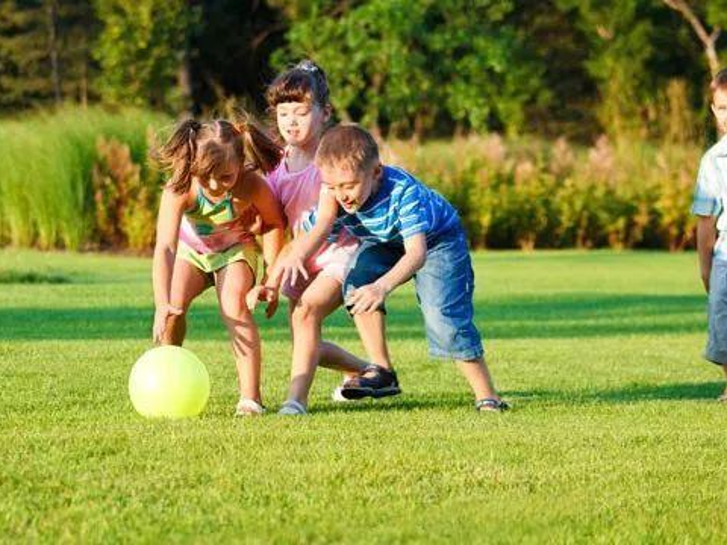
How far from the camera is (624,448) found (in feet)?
21.5

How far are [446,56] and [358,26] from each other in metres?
2.67

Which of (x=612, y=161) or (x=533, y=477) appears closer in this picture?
(x=533, y=477)

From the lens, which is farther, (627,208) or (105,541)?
(627,208)

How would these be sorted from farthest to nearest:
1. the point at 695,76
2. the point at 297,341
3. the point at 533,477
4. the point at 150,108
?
the point at 695,76
the point at 150,108
the point at 297,341
the point at 533,477

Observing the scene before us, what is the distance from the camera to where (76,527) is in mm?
4833

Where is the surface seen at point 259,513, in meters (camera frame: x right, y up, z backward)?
(-0.31, -0.71, -5.09)

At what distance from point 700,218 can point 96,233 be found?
17435 millimetres

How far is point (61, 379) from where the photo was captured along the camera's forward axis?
8792mm

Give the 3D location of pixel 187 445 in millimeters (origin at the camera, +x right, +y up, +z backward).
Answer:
(-647, -636, -6312)

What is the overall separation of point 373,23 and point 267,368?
3342 cm

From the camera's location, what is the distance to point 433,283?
25.8 feet

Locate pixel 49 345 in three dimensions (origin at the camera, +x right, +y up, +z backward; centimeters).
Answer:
(-197, -46, -1079)

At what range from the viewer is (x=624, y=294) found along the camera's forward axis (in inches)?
724

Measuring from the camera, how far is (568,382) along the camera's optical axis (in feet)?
31.3

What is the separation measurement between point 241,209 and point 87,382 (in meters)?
1.46

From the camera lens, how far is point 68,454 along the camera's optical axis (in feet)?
19.8

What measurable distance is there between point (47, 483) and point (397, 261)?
2.86 metres

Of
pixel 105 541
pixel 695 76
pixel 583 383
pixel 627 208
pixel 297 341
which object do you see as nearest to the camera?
pixel 105 541

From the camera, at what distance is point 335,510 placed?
516 centimetres

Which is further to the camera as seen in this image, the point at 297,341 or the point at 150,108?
the point at 150,108

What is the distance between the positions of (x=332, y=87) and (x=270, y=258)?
116 ft

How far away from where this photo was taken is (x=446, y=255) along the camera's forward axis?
7850 millimetres
